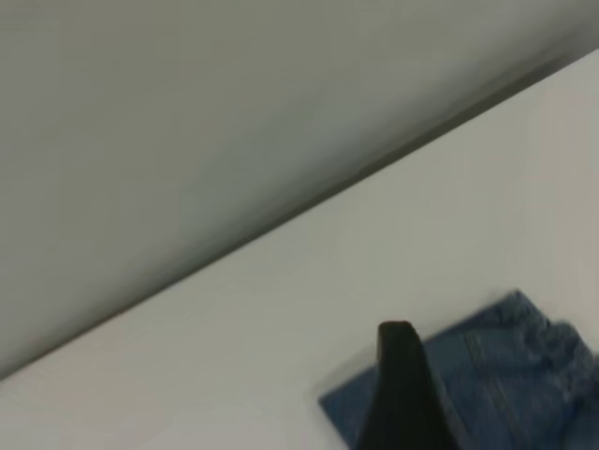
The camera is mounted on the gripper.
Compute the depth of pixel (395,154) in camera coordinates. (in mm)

870 millimetres

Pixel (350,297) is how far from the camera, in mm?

733 millimetres

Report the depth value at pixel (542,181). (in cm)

72.1 centimetres

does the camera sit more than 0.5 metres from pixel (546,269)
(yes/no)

yes

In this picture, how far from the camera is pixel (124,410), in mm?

706 millimetres

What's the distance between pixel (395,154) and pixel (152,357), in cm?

45.4 centimetres

